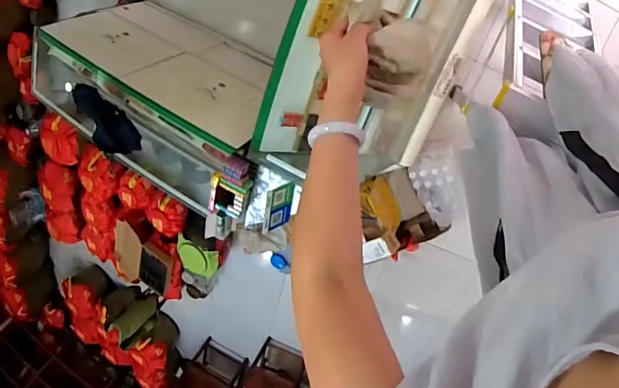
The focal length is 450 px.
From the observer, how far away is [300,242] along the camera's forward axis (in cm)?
41.6

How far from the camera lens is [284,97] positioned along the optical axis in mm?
1517

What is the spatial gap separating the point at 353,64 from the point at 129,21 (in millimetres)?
2140

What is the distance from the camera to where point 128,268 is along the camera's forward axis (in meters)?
2.943

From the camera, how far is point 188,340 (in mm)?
3507

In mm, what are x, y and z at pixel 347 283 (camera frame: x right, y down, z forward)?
(30, 77, 386)

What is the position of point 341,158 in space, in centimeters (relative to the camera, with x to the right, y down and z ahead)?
(3.2, -3.5, 44.7)

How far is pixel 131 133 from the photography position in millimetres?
1808

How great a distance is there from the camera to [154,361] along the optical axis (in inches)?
131.20

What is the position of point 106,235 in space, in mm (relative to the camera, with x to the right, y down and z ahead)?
(-1519, 337, 3078)

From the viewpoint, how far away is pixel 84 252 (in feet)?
10.029

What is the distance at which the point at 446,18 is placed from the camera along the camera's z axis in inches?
61.05

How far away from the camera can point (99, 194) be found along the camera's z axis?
9.330 ft
